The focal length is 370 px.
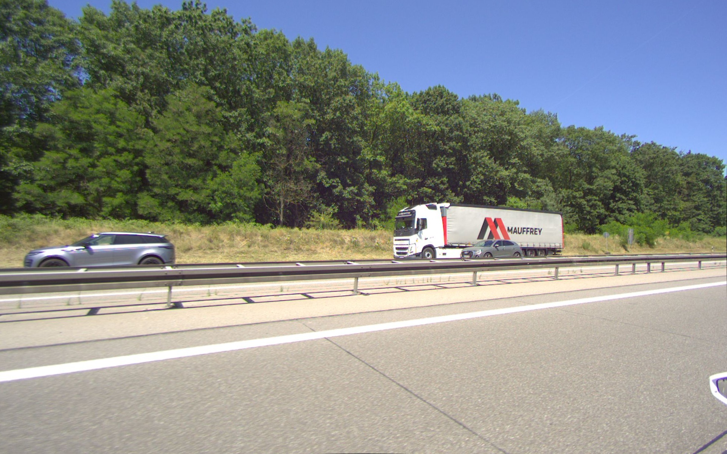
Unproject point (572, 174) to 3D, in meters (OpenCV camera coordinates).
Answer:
(43.50, -11.17, 78.69)

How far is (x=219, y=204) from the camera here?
111 feet

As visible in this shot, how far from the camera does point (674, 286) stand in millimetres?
10553

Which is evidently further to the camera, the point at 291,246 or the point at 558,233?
the point at 558,233

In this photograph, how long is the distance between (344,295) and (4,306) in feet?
20.0

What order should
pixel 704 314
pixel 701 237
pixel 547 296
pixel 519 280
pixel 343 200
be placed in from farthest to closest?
pixel 701 237, pixel 343 200, pixel 519 280, pixel 547 296, pixel 704 314

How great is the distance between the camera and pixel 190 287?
9504 mm

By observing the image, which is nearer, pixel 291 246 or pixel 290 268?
pixel 290 268

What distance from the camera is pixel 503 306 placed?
24.1 ft

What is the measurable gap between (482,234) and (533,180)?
158ft

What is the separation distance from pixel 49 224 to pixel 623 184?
3574 inches

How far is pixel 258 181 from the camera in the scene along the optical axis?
37754 millimetres

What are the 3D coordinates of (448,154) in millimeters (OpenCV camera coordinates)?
(12225, -10730, 55468)

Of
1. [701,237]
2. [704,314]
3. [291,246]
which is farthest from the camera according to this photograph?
[701,237]

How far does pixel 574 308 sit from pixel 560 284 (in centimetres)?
351

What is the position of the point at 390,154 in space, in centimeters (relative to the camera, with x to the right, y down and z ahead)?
(393, -1147, 5920)

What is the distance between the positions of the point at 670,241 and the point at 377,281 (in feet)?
244

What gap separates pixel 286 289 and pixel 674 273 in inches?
581

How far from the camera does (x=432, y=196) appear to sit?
55728 mm

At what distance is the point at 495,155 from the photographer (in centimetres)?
6601

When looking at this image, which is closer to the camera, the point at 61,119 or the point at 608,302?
the point at 608,302

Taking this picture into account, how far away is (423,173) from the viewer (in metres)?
59.9

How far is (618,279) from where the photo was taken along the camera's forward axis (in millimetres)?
12004
